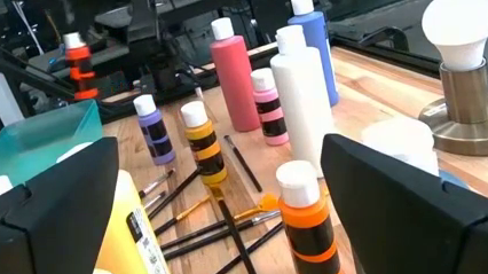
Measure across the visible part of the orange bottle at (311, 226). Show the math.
Physical size ~ 3.1 cm
Edge pixels: (285, 232), (330, 222)
Size in the image = sqrt((330 - 285)**2 + (232 - 222)**2) = 46 px
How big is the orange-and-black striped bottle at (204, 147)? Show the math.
Physical size ~ 10.4 cm
Edge pixels: (189, 102), (217, 184)
Size in the image = sqrt((217 - 189)**2 + (184 - 102)**2) = 87 px
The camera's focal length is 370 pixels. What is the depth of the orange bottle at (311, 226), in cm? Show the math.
Depth = focal length * physical size / size in the image = 370 * 3.1 / 46 = 24.9 cm
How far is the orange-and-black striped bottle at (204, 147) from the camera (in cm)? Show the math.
Depth = focal length * physical size / size in the image = 370 * 10.4 / 87 = 44.2 cm
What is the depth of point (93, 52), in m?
1.214
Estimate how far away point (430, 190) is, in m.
0.070
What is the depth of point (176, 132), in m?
0.622
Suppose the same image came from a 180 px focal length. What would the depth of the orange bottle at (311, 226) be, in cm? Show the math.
Depth = focal length * physical size / size in the image = 180 * 3.1 / 46 = 12.1 cm
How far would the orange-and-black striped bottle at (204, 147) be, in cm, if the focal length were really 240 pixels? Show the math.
Depth = focal length * physical size / size in the image = 240 * 10.4 / 87 = 28.7 cm
